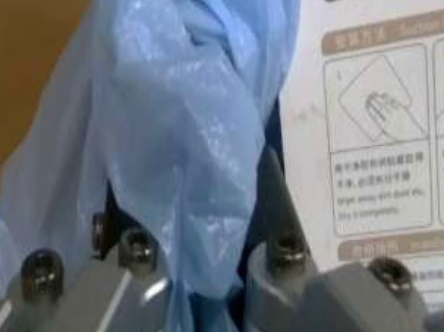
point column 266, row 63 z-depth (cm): 10.9
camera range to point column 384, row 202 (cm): 11.9
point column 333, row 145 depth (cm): 11.9
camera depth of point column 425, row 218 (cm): 11.9
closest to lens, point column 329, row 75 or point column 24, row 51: point column 329, row 75
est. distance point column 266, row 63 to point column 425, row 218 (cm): 4.6
